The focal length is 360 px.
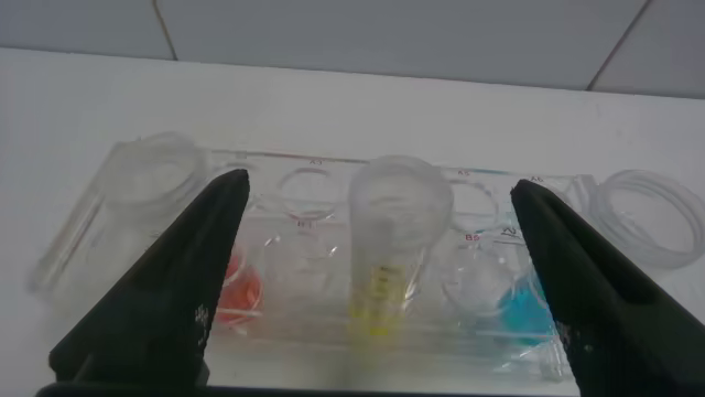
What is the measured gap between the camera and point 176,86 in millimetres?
331

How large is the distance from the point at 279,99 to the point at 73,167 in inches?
6.70

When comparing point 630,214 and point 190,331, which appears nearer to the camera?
point 190,331

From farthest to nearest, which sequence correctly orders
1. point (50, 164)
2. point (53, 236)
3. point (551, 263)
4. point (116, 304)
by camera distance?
point (50, 164) > point (53, 236) > point (551, 263) > point (116, 304)

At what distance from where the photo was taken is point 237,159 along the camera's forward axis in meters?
0.28

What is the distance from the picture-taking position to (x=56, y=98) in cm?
32.3

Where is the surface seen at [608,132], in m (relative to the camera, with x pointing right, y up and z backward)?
(0.221, 0.059, -0.303)

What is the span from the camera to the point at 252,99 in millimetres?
320

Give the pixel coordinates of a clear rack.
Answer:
(329, 330)

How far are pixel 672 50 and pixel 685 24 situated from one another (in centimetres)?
2.1

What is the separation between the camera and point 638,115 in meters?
0.32

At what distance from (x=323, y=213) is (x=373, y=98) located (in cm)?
13.3

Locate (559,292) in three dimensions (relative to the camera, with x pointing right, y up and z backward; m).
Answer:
(0.055, -0.024, -0.093)

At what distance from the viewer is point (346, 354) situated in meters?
0.20

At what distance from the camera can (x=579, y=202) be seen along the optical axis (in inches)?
10.17

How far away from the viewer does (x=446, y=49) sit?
315mm

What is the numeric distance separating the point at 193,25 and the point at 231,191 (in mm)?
281

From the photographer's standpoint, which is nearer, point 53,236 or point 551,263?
point 551,263
